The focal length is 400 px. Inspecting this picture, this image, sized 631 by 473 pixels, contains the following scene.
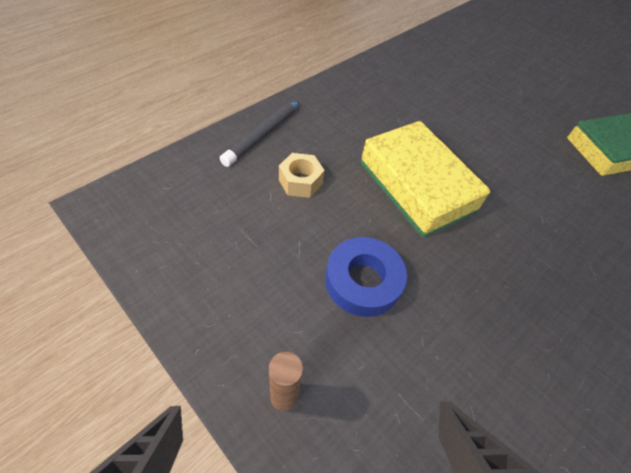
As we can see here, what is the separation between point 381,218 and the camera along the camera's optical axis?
39.1 centimetres

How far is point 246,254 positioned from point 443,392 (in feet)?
0.64

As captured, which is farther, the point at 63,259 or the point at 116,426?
the point at 63,259

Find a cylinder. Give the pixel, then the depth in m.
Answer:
(284, 380), 0.232 m

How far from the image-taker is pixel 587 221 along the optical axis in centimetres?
40.9

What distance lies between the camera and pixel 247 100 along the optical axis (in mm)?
1468

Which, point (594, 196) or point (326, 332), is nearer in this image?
point (326, 332)

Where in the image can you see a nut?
(301, 167)

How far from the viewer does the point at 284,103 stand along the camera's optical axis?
0.48 meters

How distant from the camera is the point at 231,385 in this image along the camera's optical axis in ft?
0.96

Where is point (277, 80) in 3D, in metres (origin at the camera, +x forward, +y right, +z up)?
(1.549, -0.146, 0.599)

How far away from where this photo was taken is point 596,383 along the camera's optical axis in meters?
0.32

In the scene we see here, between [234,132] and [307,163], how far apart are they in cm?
10.0

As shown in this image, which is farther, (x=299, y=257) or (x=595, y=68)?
(x=595, y=68)

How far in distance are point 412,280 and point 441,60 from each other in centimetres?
35.7

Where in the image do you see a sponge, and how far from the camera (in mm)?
(423, 178), 380 mm

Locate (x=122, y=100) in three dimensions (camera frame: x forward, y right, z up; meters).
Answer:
(1.417, -0.678, 0.478)

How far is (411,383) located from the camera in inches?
11.97

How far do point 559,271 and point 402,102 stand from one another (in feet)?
0.86

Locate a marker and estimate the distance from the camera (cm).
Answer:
[257, 134], 42.8 cm

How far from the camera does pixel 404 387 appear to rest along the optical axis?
0.30m
